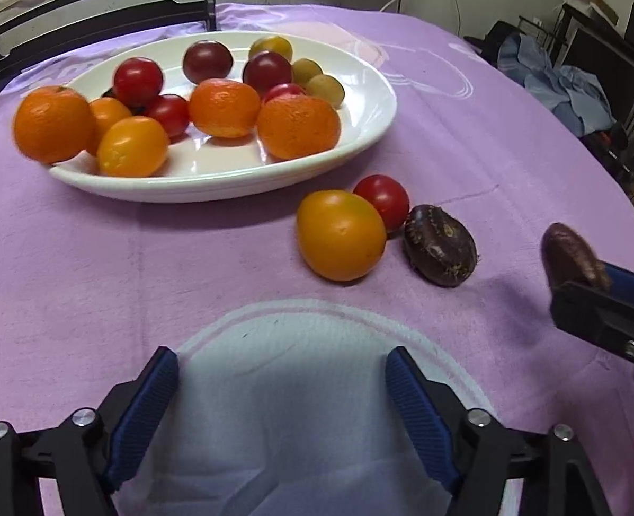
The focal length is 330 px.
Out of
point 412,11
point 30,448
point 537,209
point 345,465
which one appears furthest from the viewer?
point 412,11

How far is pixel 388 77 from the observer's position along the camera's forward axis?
28.7cm

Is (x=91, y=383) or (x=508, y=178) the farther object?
(x=508, y=178)

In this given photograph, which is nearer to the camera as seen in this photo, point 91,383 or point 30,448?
point 30,448

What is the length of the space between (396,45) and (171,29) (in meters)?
0.306

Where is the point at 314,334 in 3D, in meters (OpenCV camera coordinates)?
(-0.001, 0.031, 0.128)

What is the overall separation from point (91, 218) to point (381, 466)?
0.601 ft

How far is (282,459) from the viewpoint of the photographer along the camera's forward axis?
0.321 feet

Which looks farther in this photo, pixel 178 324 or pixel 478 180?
pixel 478 180

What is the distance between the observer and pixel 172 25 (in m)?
0.344

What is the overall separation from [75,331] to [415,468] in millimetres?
151

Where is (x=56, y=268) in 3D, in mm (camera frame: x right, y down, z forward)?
(-129, 4, 124)

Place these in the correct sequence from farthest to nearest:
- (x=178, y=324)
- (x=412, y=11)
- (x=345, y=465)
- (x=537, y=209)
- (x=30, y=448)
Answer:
(x=412, y=11)
(x=537, y=209)
(x=178, y=324)
(x=345, y=465)
(x=30, y=448)

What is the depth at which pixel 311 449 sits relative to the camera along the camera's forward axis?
101mm

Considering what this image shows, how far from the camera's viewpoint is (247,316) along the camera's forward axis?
0.422 ft

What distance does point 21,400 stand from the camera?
0.277 ft

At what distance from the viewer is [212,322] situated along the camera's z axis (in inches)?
4.90

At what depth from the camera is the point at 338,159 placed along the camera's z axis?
0.146 meters

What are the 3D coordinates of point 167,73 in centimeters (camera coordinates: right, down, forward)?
(-13.0, -17.0, 23.9)

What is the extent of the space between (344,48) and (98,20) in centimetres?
32.2

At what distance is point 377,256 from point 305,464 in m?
0.086

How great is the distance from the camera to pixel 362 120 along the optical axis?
206 millimetres

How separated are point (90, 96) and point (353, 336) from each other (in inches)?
10.51
